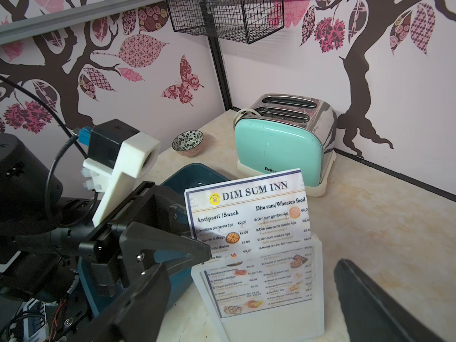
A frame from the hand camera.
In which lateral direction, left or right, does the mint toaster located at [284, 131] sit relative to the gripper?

right

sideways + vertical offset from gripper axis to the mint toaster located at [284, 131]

Right: 7.2 cm, down: 4.6 cm.

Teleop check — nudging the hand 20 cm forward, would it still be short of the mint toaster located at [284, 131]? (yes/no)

Yes.

